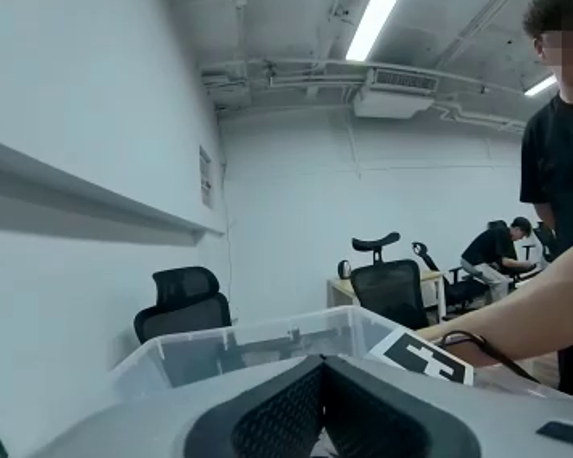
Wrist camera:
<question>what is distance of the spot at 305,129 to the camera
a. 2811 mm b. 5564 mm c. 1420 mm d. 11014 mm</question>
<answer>a. 2811 mm</answer>
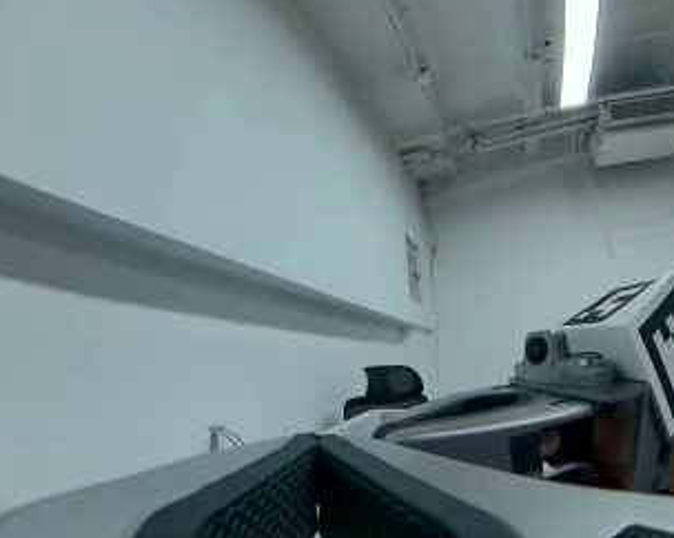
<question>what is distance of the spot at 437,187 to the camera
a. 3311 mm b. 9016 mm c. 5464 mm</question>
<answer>a. 3311 mm</answer>
